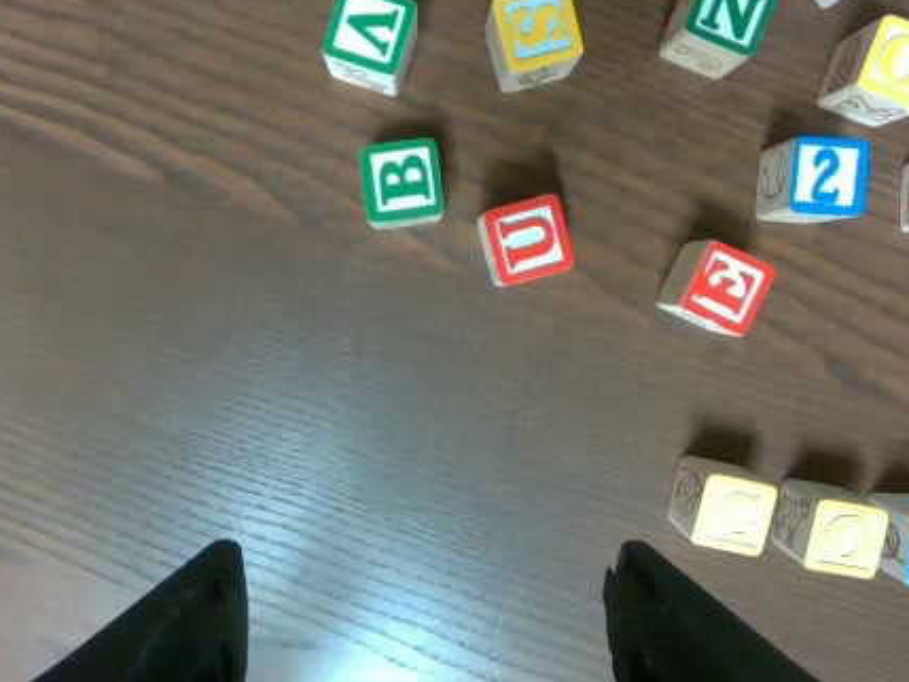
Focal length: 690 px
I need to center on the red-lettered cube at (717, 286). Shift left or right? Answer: right
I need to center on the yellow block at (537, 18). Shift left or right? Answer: right
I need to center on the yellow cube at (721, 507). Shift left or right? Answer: right
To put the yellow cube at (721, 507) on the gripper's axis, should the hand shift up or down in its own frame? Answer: down
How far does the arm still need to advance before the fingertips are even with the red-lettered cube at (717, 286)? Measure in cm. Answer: approx. 18.2 centimeters
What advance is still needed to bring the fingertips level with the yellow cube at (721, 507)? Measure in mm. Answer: approx. 149 millimeters
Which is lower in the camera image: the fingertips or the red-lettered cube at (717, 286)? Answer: the fingertips
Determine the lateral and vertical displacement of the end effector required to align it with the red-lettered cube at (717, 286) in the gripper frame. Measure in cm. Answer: right: 11.7 centimeters / down: 2.9 centimeters
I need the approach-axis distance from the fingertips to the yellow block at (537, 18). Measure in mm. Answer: approx. 220 millimeters
